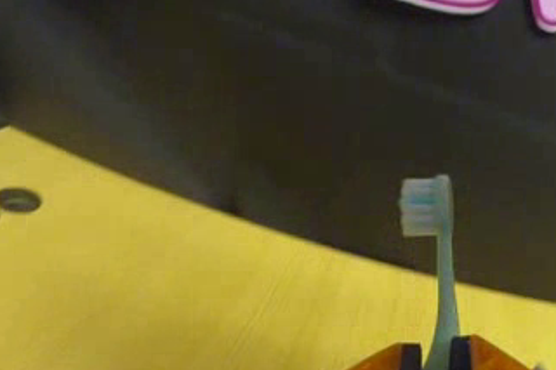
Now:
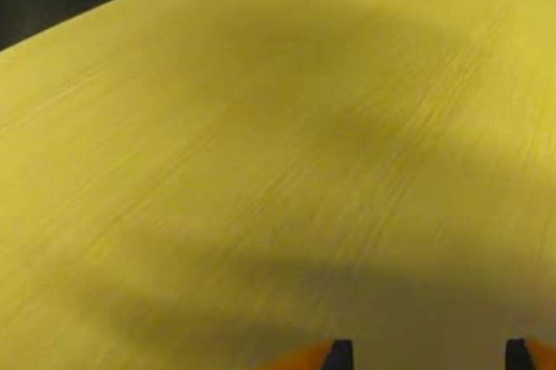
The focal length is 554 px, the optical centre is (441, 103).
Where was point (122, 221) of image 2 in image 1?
out of view
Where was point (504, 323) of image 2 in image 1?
out of view
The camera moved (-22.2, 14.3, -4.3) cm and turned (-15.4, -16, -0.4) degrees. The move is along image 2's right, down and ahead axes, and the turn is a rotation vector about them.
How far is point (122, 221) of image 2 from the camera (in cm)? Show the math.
Match in image 1: out of view, so can't triangulate
Estimated depth ~ 23.1 cm
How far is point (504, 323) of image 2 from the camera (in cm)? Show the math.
Match in image 1: out of view, so can't triangulate
Estimated depth ~ 23.7 cm
